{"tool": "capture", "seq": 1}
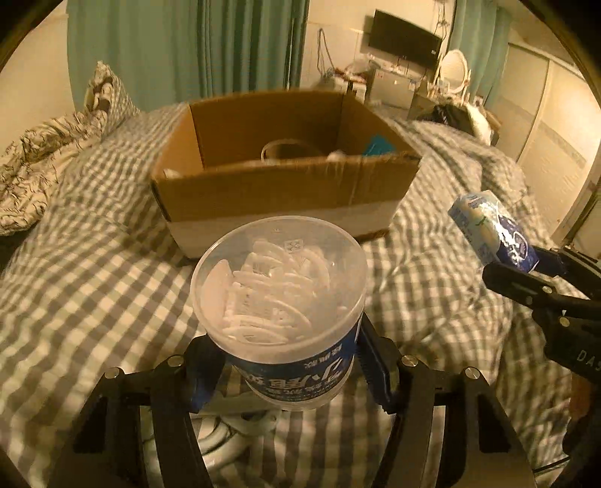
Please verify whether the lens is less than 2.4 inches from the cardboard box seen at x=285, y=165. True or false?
False

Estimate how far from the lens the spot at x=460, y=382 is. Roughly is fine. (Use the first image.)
2 inches

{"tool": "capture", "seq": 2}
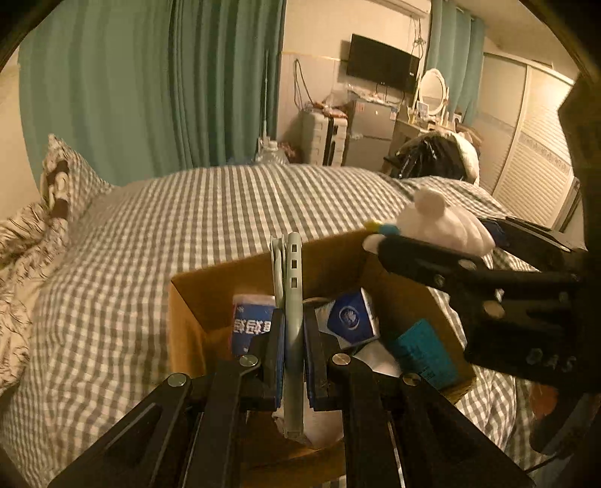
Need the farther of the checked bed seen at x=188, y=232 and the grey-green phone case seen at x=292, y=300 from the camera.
The checked bed

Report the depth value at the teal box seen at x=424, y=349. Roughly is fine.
7 inches

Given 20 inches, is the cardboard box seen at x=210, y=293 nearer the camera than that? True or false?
True

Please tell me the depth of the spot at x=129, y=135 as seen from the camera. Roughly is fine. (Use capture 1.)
14 inches

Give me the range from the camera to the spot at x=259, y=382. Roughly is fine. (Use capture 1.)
3 inches

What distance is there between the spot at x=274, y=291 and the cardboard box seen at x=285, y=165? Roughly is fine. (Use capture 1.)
4 inches

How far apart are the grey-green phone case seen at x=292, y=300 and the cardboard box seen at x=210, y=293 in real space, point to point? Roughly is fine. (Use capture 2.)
5 inches

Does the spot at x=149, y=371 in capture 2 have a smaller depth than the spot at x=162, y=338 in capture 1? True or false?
False

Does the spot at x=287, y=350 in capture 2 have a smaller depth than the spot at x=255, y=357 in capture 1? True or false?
False

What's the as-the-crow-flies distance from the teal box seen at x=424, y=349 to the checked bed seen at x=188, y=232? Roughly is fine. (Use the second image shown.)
14 inches

